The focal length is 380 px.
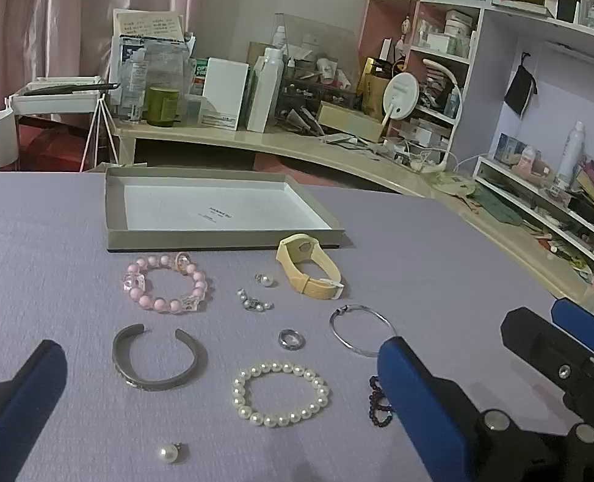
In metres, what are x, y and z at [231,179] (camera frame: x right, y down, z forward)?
(-0.103, -0.098, 0.585)

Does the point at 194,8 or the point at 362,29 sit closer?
the point at 194,8

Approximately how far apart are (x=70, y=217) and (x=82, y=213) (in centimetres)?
1.8

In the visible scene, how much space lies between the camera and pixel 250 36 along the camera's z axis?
117.9 centimetres

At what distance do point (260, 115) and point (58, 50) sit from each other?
0.645m

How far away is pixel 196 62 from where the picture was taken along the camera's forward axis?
0.899 metres

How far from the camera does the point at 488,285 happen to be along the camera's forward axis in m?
0.532

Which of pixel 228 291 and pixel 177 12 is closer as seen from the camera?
pixel 228 291

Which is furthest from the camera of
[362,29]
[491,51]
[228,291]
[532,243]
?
[362,29]

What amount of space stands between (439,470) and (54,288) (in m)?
0.333

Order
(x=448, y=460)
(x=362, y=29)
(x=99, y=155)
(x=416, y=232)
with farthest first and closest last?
1. (x=362, y=29)
2. (x=99, y=155)
3. (x=416, y=232)
4. (x=448, y=460)

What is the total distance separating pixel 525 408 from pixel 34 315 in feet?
1.591

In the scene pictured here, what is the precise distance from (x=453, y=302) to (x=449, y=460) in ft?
1.390

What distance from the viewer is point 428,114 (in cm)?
118.9

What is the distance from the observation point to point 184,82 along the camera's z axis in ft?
2.890

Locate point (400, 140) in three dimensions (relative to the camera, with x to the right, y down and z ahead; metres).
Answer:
(0.363, -0.340, 1.226)

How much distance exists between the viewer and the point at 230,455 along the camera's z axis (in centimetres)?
21.3

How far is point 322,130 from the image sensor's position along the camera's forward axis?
1.152 meters

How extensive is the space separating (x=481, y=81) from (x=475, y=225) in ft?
1.682

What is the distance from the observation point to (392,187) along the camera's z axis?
0.922 meters

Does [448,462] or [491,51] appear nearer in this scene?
[448,462]

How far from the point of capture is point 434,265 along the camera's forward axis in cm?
53.9

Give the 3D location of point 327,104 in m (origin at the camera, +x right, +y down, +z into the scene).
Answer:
(0.113, -0.450, 1.186)
